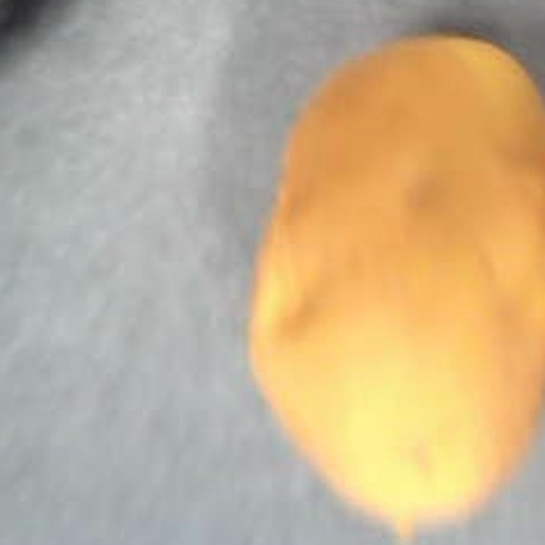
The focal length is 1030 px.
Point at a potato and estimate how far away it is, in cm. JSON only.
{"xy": [415, 277], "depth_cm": 18.3}
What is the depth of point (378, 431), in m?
0.184
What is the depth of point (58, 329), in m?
0.258
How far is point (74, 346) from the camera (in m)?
0.257
